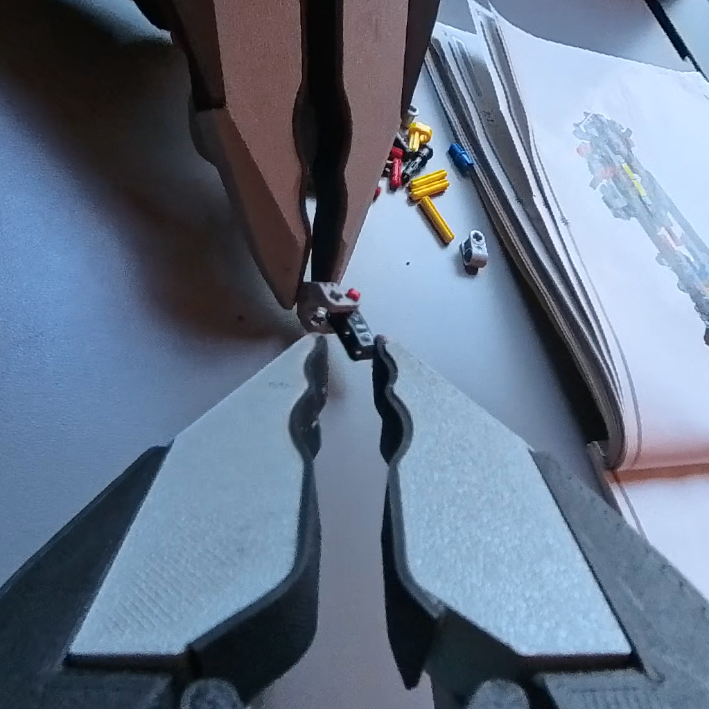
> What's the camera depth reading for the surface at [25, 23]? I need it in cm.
22.0 cm
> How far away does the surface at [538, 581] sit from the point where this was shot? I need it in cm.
7.1 cm
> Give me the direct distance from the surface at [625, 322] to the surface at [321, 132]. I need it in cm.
14.4 cm
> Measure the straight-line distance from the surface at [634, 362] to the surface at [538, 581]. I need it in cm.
17.5 cm
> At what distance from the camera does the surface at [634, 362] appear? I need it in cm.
22.1 cm
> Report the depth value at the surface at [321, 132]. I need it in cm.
18.4 cm
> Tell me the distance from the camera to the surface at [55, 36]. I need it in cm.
22.3 cm
